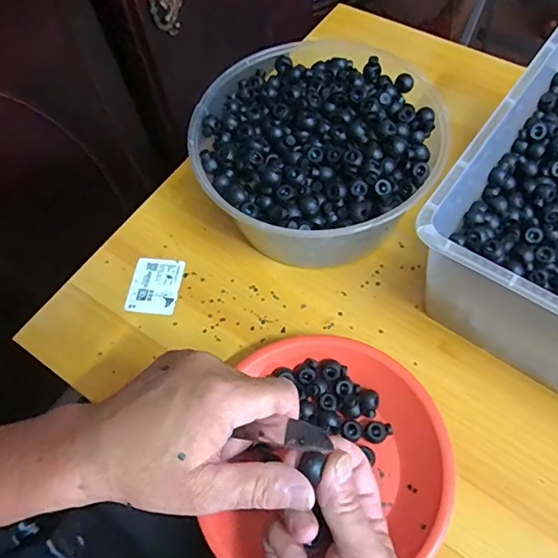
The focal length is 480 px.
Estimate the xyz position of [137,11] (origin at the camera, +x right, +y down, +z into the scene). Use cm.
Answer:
(-16.5, -31.0, 56.3)

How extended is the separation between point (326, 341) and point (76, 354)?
23.6 cm

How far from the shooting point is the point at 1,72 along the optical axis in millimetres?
522

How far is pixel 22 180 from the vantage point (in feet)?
1.980

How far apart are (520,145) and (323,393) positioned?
0.287m

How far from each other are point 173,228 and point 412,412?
296mm

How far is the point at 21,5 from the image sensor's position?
0.489 m

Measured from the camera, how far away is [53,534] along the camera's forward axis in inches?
11.59

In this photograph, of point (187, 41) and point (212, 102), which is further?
point (187, 41)

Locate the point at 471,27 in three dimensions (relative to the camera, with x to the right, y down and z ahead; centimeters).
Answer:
(39.2, -51.3, 98.9)

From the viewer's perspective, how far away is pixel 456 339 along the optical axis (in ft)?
1.424

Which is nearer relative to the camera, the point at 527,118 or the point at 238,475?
the point at 238,475

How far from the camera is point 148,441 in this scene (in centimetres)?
26.1

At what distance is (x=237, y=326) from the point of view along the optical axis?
45.5 centimetres

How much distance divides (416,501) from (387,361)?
107 millimetres

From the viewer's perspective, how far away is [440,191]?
337 mm

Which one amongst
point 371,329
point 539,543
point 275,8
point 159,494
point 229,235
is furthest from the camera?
point 275,8

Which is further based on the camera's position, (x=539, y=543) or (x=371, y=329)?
(x=371, y=329)

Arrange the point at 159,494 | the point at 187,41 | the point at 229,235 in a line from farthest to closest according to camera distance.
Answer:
1. the point at 187,41
2. the point at 229,235
3. the point at 159,494

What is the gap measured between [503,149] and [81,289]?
1.387ft

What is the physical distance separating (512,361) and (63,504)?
1.151 ft

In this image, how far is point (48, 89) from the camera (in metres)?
0.578

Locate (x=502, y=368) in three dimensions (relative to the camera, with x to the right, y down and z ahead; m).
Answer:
(0.192, 0.077, 0.416)
